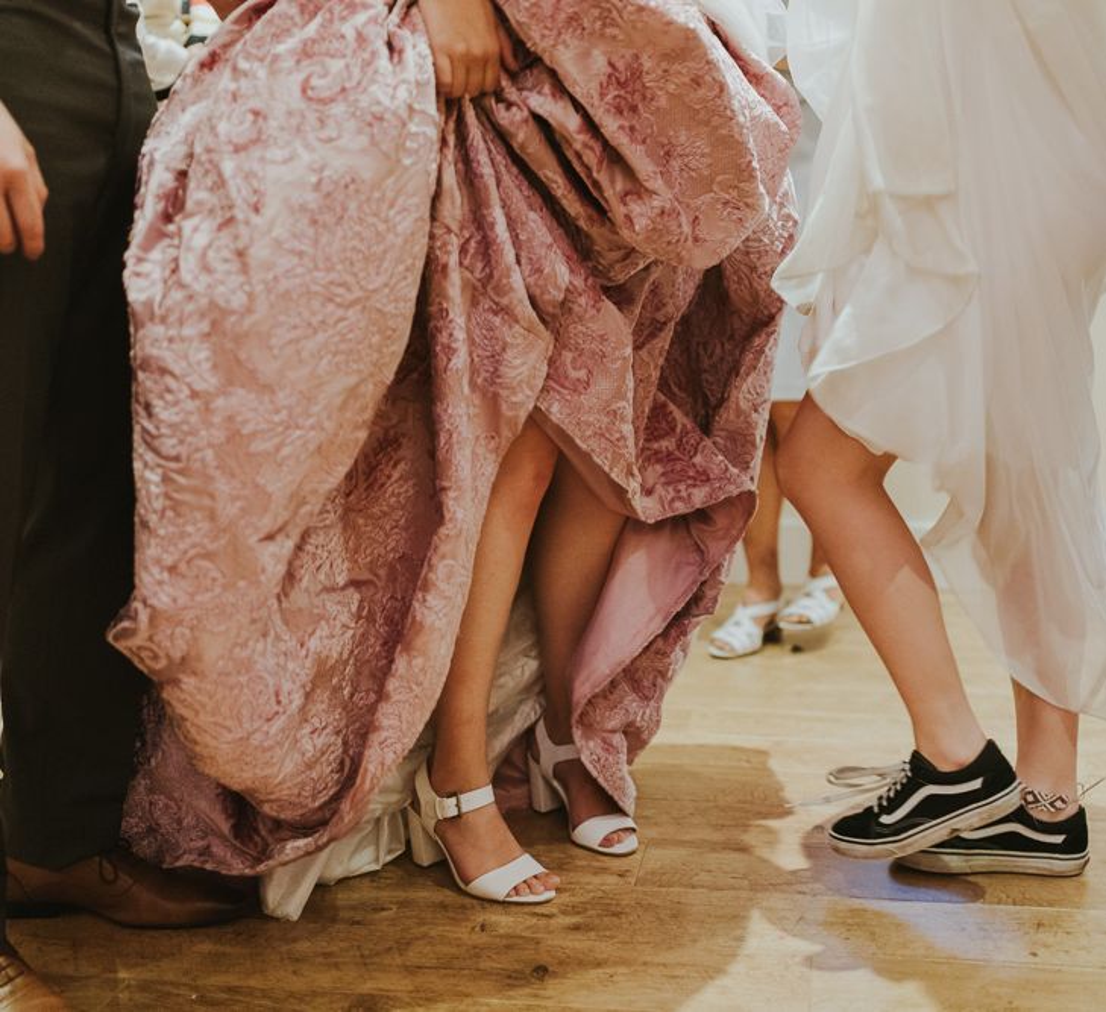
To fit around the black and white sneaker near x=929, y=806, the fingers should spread 10 cm.
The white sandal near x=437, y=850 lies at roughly 231 cm from the camera.
